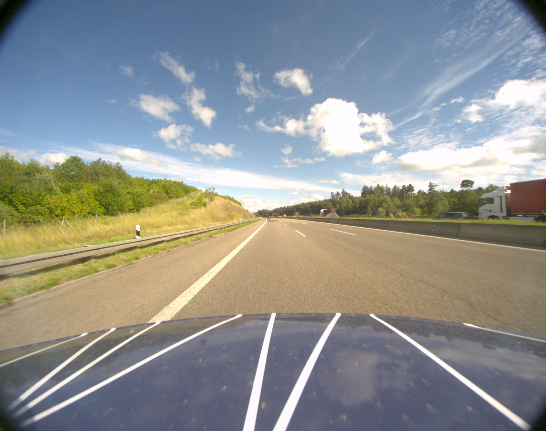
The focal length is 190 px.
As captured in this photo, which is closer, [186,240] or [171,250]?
[171,250]

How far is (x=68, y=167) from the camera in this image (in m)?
45.7

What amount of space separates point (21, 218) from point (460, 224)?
3228 centimetres

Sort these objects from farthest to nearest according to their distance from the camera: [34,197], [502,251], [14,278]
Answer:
[34,197] → [502,251] → [14,278]

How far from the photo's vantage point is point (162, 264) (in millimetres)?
7107

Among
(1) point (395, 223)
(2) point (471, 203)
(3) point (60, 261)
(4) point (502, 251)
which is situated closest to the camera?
(3) point (60, 261)

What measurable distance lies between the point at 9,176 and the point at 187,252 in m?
25.6

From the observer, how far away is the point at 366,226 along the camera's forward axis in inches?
850

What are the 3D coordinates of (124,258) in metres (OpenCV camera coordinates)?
(-5.71, 1.55, 7.31)

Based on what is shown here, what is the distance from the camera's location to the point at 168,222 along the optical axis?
57.9 feet

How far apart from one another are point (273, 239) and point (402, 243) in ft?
24.5

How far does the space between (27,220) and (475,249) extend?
29.9 m

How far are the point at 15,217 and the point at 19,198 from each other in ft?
15.9

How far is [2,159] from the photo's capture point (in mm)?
29614

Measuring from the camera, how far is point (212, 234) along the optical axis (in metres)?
16.6

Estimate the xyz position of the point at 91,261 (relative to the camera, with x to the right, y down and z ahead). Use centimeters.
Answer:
(-599, 143, 630)

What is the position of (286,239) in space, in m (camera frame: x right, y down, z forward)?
(0.84, 1.48, 13.20)

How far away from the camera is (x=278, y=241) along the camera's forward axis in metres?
12.0

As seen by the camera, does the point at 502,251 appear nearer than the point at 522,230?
Yes

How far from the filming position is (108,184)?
2483 cm

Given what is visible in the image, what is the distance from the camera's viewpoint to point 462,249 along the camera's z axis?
8.09 m

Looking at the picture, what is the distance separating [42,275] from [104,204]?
24727 mm

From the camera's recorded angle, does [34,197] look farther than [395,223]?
Yes
